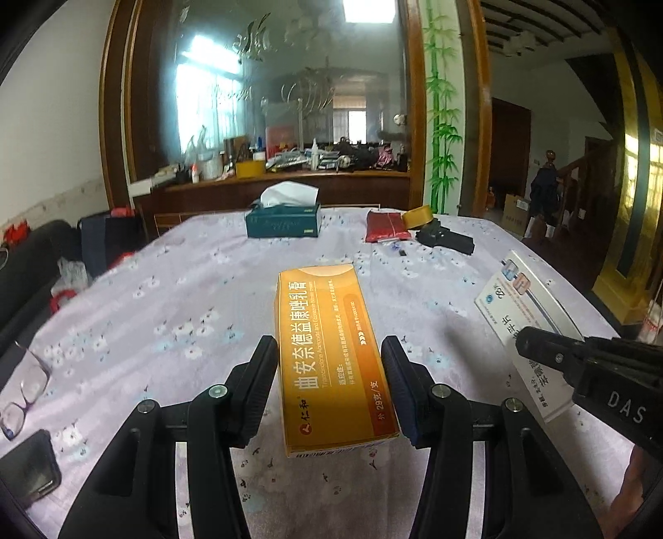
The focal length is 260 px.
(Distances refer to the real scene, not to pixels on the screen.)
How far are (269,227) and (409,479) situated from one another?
1.527ft

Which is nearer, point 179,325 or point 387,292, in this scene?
point 179,325

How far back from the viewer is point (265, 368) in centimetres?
9.6

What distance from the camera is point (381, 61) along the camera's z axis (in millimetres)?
706

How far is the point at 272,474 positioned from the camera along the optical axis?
0.130 m

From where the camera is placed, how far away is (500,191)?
3.505m

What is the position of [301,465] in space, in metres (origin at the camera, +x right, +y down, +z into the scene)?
(-0.020, 0.129, 0.137)

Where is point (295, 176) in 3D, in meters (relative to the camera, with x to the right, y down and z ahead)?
(-0.113, -0.324, 0.788)

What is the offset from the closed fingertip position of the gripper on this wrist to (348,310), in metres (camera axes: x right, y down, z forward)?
(0.010, -0.017, 0.002)

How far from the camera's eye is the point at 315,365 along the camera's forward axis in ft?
0.350

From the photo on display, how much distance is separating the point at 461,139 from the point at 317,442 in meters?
1.083

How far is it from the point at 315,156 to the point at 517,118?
15.506 ft

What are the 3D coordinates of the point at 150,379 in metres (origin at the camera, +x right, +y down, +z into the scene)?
(-0.177, 0.102, 0.190)

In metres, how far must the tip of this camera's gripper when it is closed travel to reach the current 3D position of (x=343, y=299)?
0.025

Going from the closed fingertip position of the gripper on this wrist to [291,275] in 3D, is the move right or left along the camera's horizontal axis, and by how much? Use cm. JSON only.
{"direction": "left", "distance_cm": 2.3}

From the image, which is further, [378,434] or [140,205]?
[140,205]

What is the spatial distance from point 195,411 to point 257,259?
368 millimetres

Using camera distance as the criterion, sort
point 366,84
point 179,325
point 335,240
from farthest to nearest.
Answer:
point 366,84
point 335,240
point 179,325

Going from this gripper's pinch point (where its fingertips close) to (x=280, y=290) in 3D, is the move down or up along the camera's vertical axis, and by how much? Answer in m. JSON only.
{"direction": "up", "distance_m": 0.027}

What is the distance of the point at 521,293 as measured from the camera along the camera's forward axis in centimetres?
13.8

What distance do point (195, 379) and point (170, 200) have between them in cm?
96.6

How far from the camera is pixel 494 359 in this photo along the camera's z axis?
8.15 inches

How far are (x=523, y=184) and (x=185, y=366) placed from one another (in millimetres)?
5075

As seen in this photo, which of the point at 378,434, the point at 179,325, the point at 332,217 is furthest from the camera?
the point at 332,217

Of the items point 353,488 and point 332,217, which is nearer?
point 353,488

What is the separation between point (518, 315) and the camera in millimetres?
137

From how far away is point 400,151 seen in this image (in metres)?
0.790
